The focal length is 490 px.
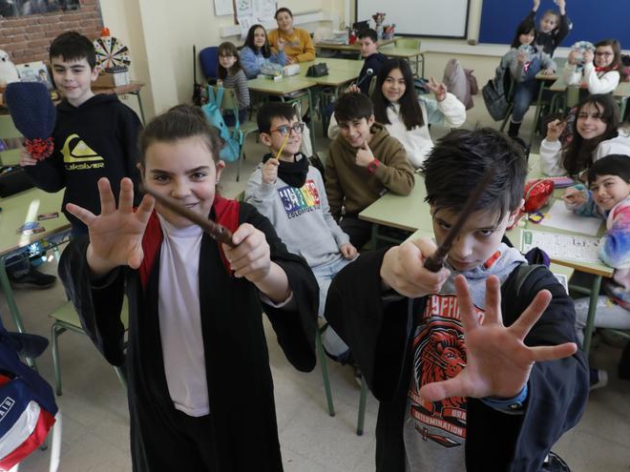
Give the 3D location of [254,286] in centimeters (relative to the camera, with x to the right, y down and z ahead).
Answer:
(-14, 12, 113)

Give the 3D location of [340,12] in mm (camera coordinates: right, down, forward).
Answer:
(456, -4024, 8844)

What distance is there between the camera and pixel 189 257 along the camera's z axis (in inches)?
43.0

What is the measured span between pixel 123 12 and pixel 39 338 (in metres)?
4.77

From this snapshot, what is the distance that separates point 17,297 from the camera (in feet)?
10.3

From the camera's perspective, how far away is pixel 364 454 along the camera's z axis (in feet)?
6.61

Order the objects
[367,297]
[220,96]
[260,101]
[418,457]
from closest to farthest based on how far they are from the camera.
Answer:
[367,297], [418,457], [220,96], [260,101]

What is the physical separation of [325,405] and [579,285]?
48.7 inches

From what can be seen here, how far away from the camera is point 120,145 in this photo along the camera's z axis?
2137mm

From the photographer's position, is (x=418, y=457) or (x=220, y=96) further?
(x=220, y=96)

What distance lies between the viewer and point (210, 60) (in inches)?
249

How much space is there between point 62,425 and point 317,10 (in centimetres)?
791

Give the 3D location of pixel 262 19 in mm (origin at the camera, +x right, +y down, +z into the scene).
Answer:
(-767, -3196, 7242)

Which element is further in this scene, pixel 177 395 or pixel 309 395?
pixel 309 395

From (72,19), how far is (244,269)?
543 cm

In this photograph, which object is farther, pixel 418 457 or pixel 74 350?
pixel 74 350

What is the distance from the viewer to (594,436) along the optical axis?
2062mm

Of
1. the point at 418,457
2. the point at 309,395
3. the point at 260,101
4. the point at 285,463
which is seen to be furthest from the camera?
the point at 260,101

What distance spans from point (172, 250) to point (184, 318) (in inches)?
6.2

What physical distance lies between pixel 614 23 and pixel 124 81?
6.44m

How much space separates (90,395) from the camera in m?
2.39

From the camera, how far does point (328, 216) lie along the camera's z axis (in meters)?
2.37

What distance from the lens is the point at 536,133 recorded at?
5844mm
